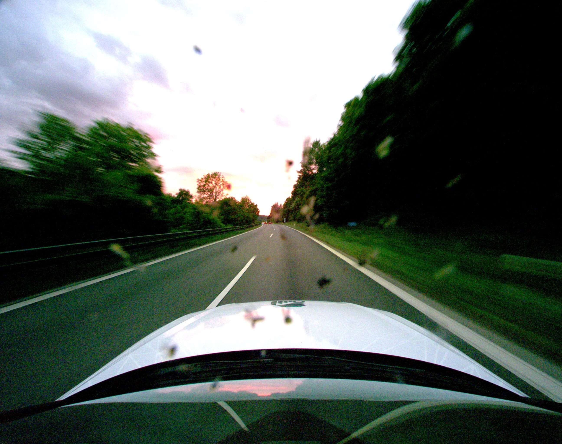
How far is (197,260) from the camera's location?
27.6ft

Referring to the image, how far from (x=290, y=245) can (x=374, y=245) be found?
494 centimetres

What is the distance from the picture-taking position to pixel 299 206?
79.9m

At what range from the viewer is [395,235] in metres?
10.8

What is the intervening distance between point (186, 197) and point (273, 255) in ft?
242

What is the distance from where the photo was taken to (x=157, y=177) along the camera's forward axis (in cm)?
1758

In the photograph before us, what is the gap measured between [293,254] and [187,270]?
457 centimetres

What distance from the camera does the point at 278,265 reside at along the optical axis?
7207 mm

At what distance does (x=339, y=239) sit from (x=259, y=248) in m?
5.77

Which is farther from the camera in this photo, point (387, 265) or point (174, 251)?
point (174, 251)

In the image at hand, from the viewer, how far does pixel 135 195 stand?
13037 millimetres

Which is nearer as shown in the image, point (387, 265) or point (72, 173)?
point (387, 265)

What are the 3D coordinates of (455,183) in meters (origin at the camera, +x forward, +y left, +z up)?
(11.84, -9.60, 2.05)

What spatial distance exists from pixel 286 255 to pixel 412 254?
191 inches

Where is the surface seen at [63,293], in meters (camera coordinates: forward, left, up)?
(4.76, 5.01, -1.61)

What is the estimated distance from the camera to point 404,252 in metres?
8.25

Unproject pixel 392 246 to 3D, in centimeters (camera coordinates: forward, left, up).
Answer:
(917, -469, -112)

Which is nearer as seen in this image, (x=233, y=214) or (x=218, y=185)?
(x=233, y=214)

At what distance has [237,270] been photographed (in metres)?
6.59

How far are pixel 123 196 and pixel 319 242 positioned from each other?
40.9 ft

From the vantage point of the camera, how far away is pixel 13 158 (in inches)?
659

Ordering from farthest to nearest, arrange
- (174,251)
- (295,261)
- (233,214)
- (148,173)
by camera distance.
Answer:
(233,214)
(148,173)
(174,251)
(295,261)

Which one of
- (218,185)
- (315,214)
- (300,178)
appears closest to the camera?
(315,214)
